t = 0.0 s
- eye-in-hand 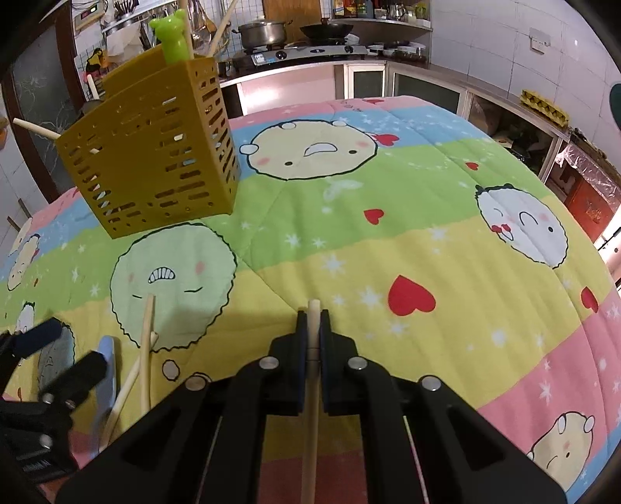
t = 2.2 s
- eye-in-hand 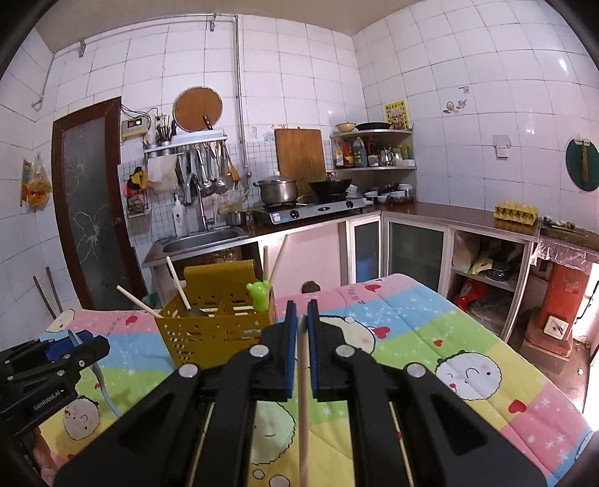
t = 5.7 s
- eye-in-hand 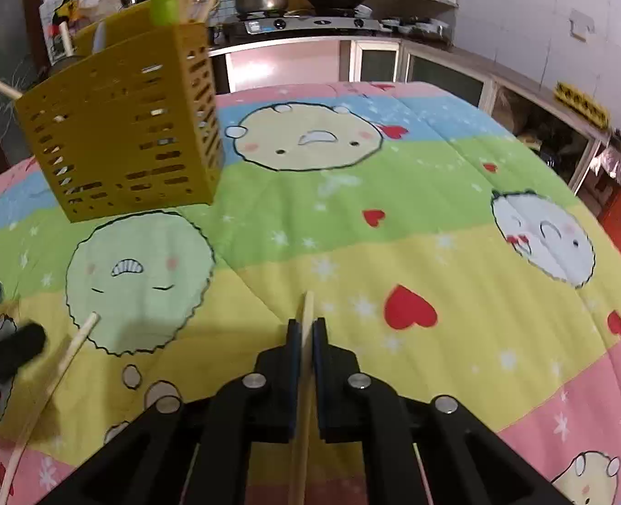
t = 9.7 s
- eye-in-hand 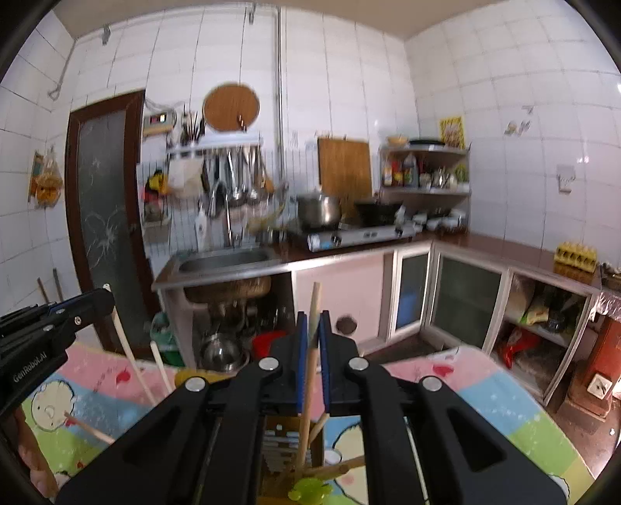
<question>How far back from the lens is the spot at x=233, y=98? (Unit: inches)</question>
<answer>48.7 inches</answer>
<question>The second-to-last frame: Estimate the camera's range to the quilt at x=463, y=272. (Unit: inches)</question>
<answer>5.6 inches</answer>
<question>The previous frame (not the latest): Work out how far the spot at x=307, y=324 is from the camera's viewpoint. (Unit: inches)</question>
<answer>4.9 inches</answer>
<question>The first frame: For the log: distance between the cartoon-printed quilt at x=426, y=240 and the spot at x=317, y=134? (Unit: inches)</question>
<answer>7.2 inches</answer>
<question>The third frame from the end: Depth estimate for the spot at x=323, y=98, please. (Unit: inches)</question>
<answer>71.3 inches</answer>
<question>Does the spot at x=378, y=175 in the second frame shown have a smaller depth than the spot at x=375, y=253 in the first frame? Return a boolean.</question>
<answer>false</answer>
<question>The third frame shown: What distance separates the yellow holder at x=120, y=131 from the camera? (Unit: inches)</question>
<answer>5.7 inches</answer>
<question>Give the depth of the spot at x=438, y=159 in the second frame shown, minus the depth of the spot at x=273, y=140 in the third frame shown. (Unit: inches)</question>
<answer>51.7 inches</answer>
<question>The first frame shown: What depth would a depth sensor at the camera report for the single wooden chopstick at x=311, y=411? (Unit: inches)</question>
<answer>3.7 inches</answer>
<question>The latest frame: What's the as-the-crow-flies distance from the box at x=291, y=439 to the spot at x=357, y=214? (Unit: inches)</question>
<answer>60.6 inches</answer>
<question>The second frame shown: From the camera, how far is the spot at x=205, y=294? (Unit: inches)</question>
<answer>12.3 inches</answer>
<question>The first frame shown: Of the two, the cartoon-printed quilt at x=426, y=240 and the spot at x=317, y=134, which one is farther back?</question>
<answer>the spot at x=317, y=134</answer>
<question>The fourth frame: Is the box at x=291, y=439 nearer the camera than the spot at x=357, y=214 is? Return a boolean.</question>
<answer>true</answer>
